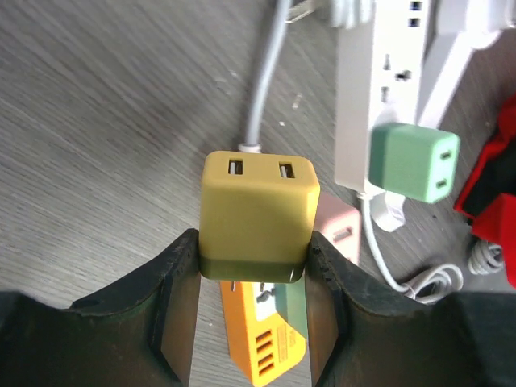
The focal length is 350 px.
Query: How much is the width of the yellow plug seen at [259, 187]? (Unit: centimetres)
Result: 3.9 centimetres, roughly.
Query: Seen from the camera, which is farther off, the pink plug seen at [337, 218] or the yellow plug seen at [259, 187]?
Result: The pink plug is the more distant one.
Query: I'd like to know the distance between the green plug seen at [413, 153] and the yellow plug seen at [259, 187]. (Unit: centimetres)
Result: Approximately 13.0 centimetres.
Query: Ignore everything else; how wide is the green plug seen at [413, 153]? (Unit: centimetres)
Result: 5.0 centimetres or so.
